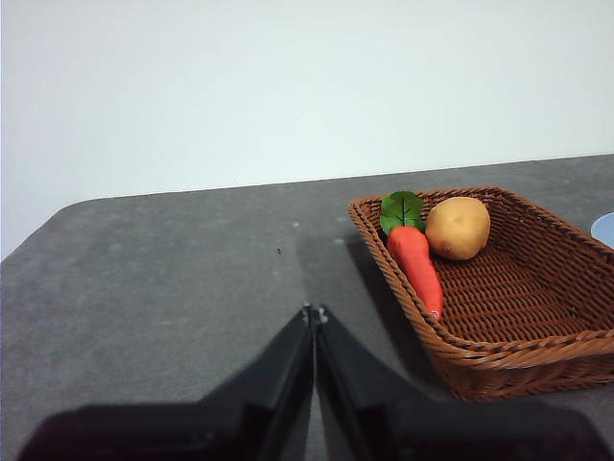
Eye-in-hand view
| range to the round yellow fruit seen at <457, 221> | 440 mm |
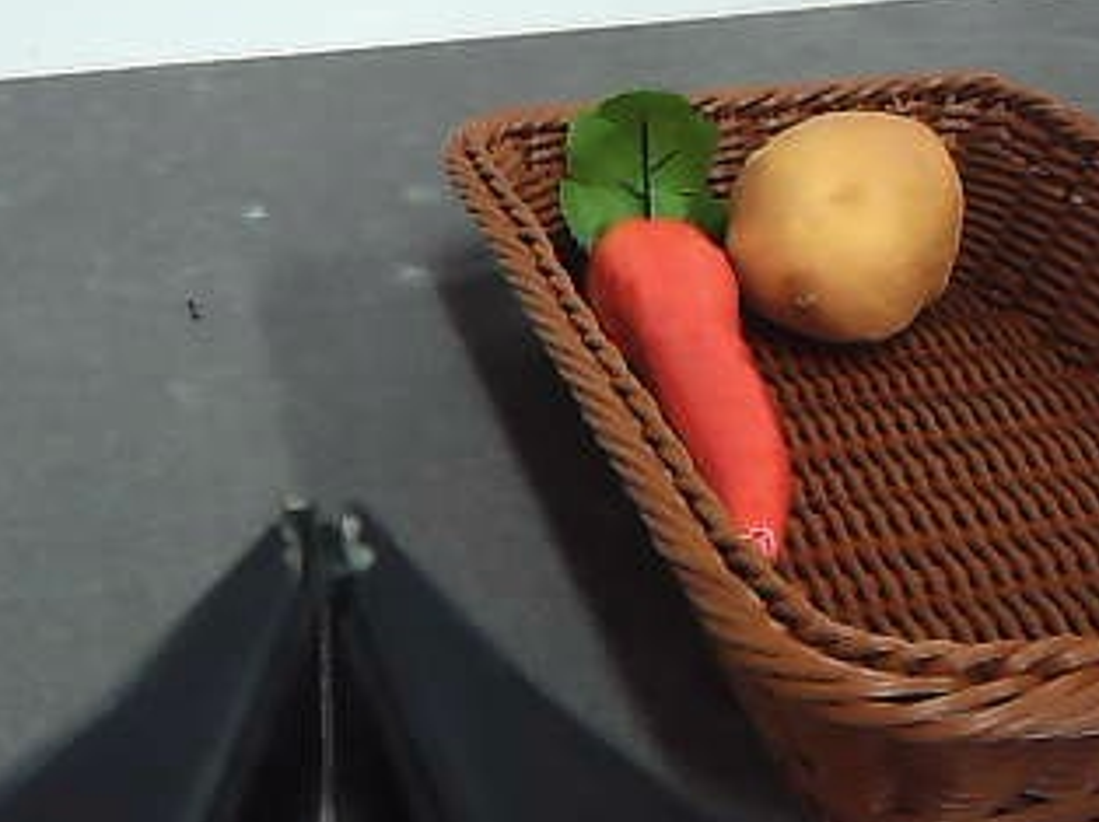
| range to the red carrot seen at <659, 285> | 432 mm |
